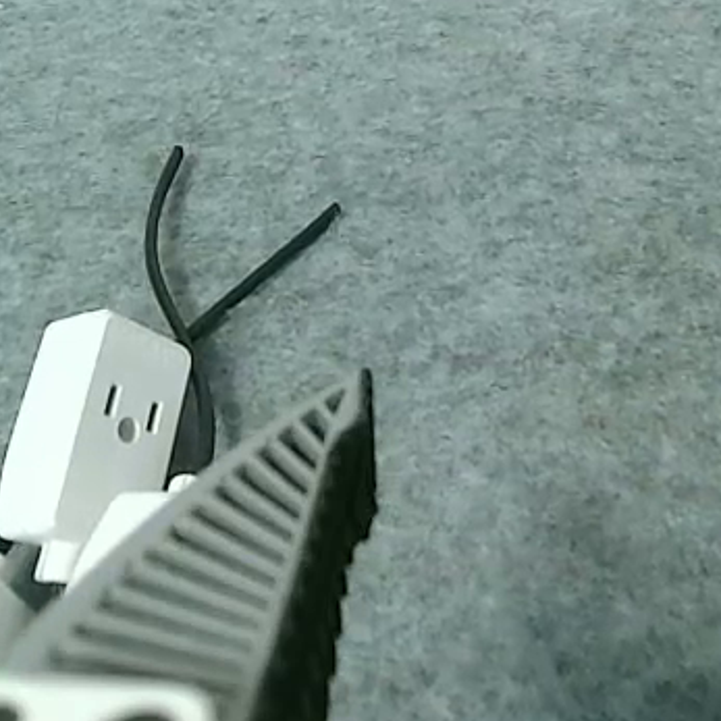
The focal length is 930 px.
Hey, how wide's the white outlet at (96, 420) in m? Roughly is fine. 0.03
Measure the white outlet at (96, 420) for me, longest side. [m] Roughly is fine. 0.06
